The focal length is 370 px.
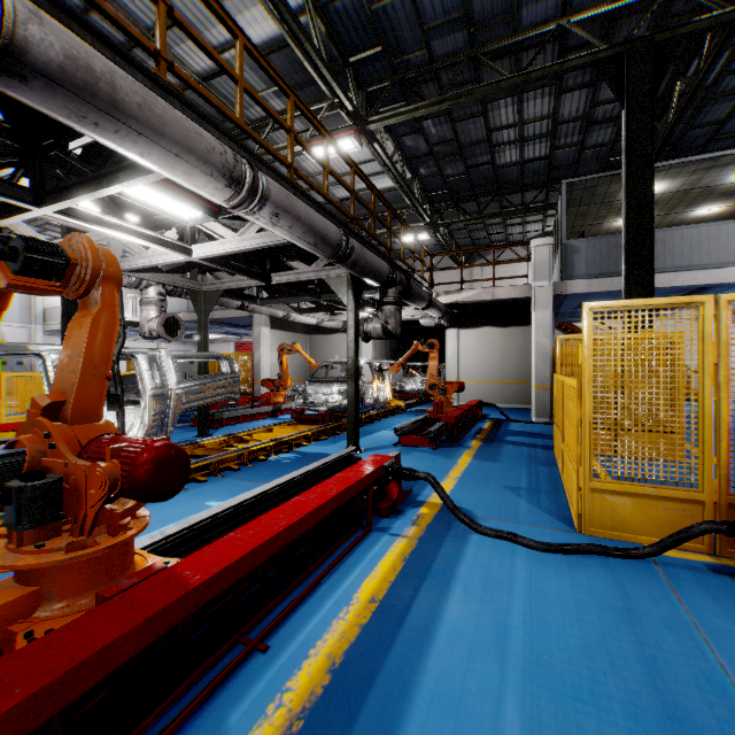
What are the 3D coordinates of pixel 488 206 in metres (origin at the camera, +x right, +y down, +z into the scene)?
(5.68, -7.56, 17.22)

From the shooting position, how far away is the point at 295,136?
17.3 feet

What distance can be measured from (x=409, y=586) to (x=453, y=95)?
10347 mm

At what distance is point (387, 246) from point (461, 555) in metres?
7.09

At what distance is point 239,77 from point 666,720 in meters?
6.28

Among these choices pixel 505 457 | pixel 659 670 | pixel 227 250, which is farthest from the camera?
pixel 505 457

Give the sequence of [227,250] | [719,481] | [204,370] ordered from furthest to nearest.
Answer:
1. [204,370]
2. [227,250]
3. [719,481]

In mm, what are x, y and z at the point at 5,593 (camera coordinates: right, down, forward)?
(-1644, 1024, 1667)

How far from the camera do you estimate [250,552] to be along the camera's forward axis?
203 cm

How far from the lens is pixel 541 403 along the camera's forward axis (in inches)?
427

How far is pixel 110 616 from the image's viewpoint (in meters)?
1.49

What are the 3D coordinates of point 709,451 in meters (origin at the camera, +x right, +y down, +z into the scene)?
(2.96, 0.73, 3.18)

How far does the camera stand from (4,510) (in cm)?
346

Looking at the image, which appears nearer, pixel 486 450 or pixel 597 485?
pixel 597 485

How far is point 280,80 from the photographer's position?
16.3ft

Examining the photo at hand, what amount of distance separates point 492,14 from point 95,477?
10.9 meters

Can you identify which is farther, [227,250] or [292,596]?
[227,250]

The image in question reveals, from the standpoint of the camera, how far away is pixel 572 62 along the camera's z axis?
7.83 metres

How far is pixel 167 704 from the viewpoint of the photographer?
1.73 meters

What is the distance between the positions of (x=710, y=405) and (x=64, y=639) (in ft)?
14.8

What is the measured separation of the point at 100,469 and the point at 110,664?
2.60ft

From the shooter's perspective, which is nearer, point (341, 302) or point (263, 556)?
point (263, 556)

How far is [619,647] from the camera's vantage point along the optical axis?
2131 mm
